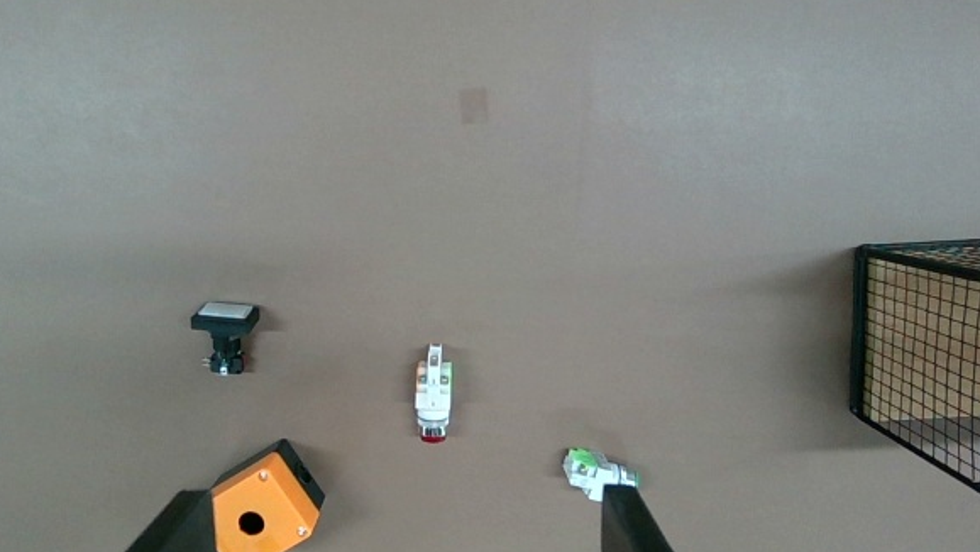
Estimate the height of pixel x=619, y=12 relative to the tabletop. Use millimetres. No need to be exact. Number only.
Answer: 0
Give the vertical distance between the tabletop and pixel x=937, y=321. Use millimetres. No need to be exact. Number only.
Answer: 81
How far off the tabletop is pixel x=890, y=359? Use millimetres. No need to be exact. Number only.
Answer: 36
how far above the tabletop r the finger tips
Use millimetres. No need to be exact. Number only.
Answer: 418
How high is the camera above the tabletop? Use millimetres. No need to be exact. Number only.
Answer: 571
